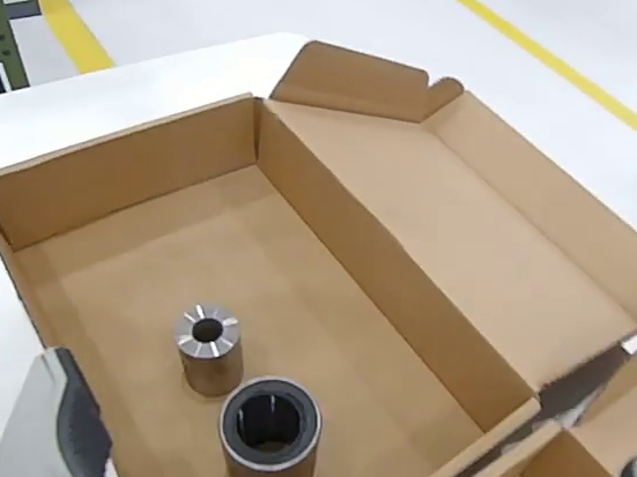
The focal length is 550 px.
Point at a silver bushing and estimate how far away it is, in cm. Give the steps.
Pixel: (208, 349)
Opposite edges: (205, 305), (211, 396)
Apparent span = sqrt((211 - 205)^2 + (396 - 305)^2) = 91 px
True span ≈ 5.8 cm
Depth = focal length * true span / apparent span = 550 * 5.8 / 91 = 35.1 cm
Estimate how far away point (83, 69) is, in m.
1.431
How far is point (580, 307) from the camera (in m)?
0.430
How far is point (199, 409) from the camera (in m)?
0.347
